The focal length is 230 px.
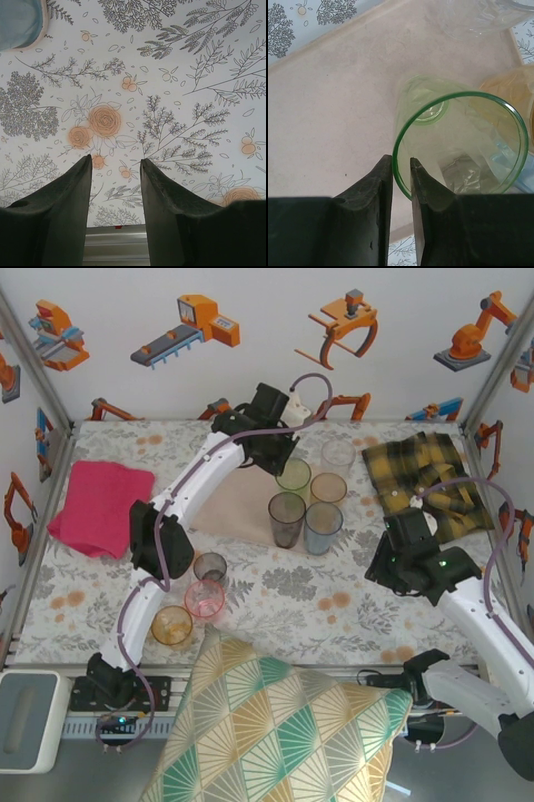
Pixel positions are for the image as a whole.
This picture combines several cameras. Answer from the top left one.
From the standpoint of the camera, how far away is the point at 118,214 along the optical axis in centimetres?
31.4

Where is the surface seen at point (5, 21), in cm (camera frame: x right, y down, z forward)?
(-10.2, -8.9, 17.7)

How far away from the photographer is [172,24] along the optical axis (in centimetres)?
22.0

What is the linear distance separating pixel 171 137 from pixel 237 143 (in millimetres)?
67

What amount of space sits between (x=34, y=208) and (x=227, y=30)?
0.218 meters

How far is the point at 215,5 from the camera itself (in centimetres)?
20.8

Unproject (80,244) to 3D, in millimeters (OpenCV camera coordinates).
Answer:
(-25, 52, 106)

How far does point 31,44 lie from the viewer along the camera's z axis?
0.799ft

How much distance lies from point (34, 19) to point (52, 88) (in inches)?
3.00

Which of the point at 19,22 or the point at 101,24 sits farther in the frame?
the point at 101,24

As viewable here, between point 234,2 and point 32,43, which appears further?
point 32,43

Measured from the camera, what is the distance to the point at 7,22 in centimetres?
18.2

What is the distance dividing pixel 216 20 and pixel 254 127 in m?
0.109

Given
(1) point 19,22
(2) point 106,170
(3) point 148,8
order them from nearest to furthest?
(1) point 19,22
(3) point 148,8
(2) point 106,170

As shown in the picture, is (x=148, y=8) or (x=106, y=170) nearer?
(x=148, y=8)

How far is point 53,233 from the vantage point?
0.062 meters

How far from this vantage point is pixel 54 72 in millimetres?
260

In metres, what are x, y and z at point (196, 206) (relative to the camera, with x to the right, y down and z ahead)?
(0.019, 0.023, 0.073)

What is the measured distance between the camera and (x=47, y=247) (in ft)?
0.195

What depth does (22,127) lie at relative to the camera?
0.972 feet

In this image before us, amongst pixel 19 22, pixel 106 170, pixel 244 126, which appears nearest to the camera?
pixel 19 22

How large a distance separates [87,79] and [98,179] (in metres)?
0.129

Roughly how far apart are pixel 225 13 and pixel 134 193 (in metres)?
0.218
